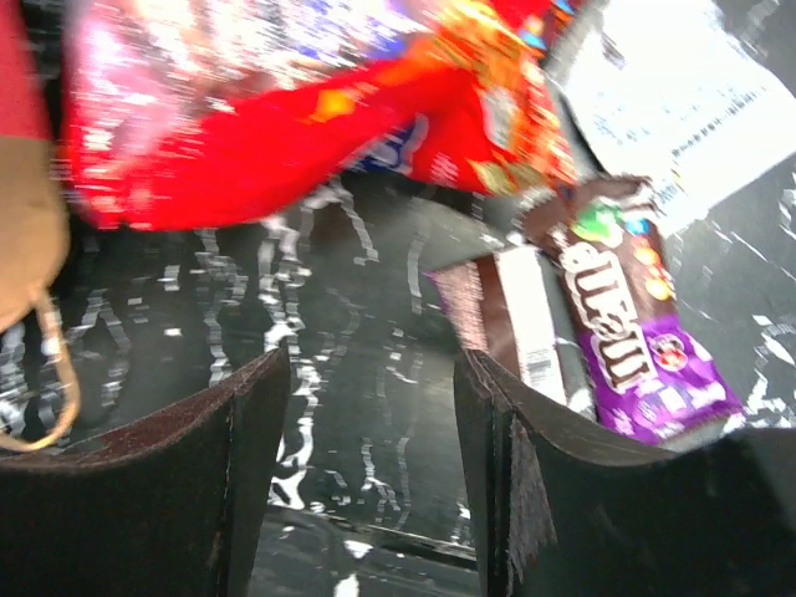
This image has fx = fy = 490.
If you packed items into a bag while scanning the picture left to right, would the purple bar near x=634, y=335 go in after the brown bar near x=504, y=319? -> yes
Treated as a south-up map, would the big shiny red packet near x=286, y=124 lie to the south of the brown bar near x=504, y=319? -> yes
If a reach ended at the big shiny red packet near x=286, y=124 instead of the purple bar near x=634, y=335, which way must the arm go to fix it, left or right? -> right
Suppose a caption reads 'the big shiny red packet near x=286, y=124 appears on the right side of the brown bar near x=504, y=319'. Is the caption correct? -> no
